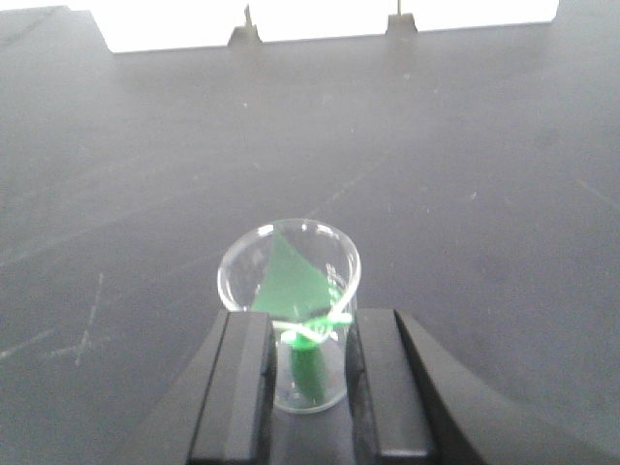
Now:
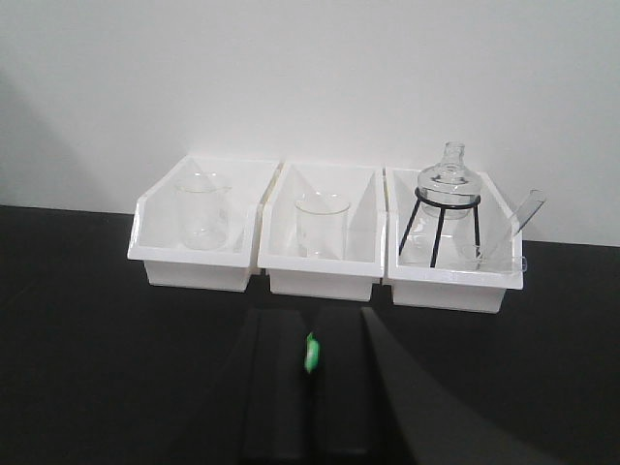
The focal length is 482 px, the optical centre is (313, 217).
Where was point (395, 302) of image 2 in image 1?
[420, 30]
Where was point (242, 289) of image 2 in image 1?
[225, 43]
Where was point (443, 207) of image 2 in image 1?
out of view
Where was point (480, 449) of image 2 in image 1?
on the gripper
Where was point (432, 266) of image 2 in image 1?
out of view
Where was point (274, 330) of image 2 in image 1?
on the gripper
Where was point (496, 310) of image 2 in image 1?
[551, 17]
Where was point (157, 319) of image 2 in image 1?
[122, 81]
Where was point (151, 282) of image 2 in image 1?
[113, 51]
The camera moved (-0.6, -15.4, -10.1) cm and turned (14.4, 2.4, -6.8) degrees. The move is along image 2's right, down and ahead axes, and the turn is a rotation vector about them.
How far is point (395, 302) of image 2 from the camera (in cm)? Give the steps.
In image 1: (420, 30)
Lens distortion: small
Without the rotation = (420, 30) rotated by (-14.4, -2.4, 6.8) degrees = (406, 172)
Disparity in y = 172 − 302 = -130 px
Pixels from centre = 172 − 217 = -45 px
Depth = (focal length × move down − pixels from centre × move ahead) / disparity = (482 × (-15.4) − (-45) × (-10.1)) / (-130) = (-7422.8 − 454.5) / (-130) = -7877.3 / (-130) = 60.6 cm
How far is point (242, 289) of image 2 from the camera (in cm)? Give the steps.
In image 1: (225, 43)
Lens distortion: small
Without the rotation = (225, 43) rotated by (-14.4, -2.4, 6.8) degrees = (223, 160)
Disparity in y = 160 − 289 = -129 px
Pixels from centre = 160 − 217 = -57 px
Depth = (focal length × move down − pixels from centre × move ahead) / disparity = (482 × (-15.4) − (-57) × (-10.1)) / (-129) = (-7422.8 − 575.7) / (-129) = -7998.5 / (-129) = 62.0 cm
